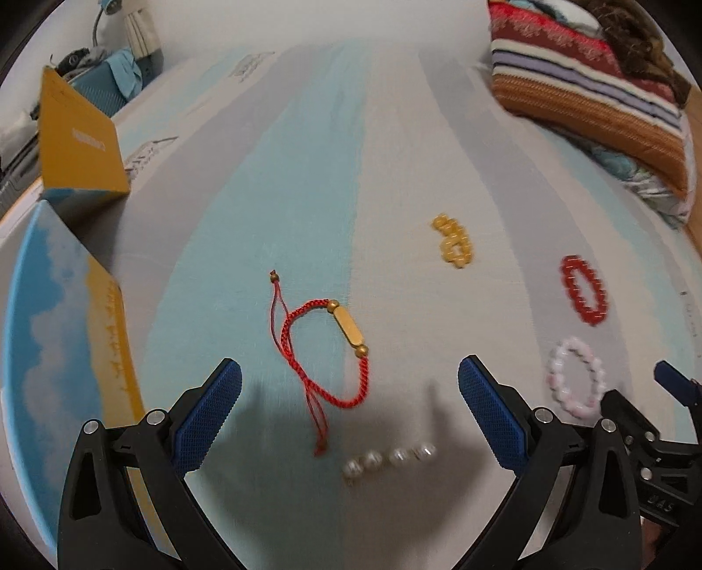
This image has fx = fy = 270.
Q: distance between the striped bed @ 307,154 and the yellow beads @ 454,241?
0.201 meters
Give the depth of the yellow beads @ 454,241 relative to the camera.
0.216 meters
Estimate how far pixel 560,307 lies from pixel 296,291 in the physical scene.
0.230 meters
